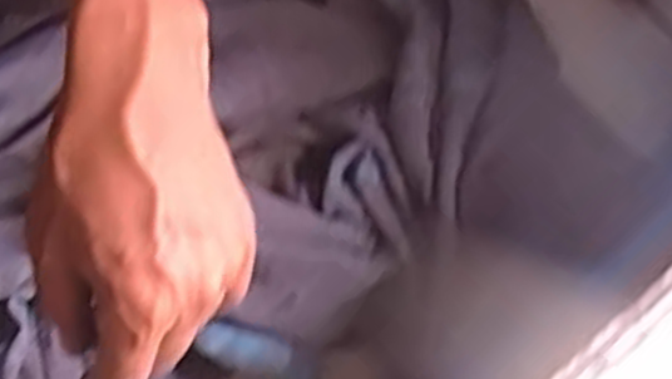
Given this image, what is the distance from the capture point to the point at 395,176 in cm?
65.8

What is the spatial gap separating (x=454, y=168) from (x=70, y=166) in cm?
37.1

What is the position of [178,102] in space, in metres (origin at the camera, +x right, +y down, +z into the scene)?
(-0.056, -0.031, 0.354)

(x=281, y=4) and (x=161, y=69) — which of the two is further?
(x=281, y=4)

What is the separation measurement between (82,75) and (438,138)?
0.37 metres

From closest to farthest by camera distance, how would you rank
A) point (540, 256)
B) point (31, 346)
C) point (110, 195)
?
point (110, 195), point (31, 346), point (540, 256)

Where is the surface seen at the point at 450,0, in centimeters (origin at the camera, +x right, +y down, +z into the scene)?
(7.4, -12.5, 68.7)

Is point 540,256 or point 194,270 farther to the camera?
point 540,256

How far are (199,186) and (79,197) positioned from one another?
0.04 metres

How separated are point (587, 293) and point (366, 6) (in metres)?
0.23

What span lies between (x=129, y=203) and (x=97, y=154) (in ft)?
0.07

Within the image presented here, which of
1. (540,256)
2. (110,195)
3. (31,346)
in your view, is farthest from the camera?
(540,256)

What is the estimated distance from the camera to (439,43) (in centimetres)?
67.6

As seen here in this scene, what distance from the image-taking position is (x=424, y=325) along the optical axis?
25.74 inches

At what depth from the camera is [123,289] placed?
13.37 inches

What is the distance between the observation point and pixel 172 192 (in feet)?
1.13

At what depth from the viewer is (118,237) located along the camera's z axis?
13.37 inches

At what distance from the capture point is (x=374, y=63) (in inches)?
26.32

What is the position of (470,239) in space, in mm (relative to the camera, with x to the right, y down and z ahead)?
(83, 31, 661)

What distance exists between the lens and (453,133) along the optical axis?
0.67m

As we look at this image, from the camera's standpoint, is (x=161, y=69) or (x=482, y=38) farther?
(x=482, y=38)

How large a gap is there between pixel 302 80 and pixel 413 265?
0.448 feet

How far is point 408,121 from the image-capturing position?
0.67m
